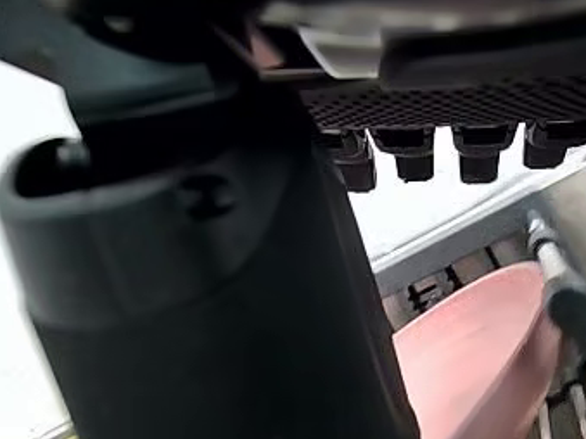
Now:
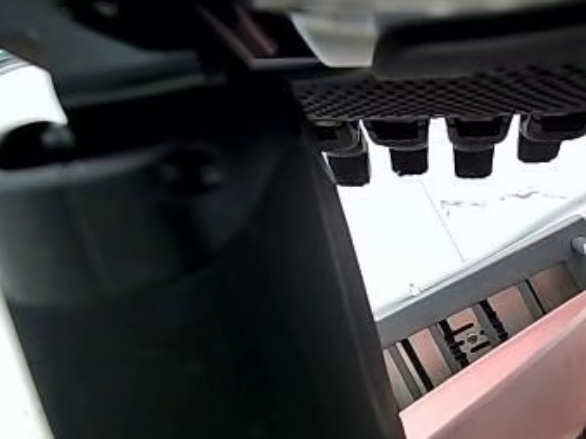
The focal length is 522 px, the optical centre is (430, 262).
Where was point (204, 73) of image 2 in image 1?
on the gripper
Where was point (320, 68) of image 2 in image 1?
on the gripper
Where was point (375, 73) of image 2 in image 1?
on the gripper
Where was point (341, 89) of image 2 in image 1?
on the gripper
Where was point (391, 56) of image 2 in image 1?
on the gripper
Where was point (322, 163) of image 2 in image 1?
on the gripper
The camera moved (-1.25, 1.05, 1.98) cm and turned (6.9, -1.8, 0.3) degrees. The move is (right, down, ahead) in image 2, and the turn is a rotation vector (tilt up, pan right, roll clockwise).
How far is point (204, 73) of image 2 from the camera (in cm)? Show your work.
In image 1: it moves with the camera, so can't triangulate
Depth ≈ 5.2 cm
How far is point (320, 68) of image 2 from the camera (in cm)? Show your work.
In image 1: it moves with the camera, so can't triangulate
Depth ≈ 6.2 cm
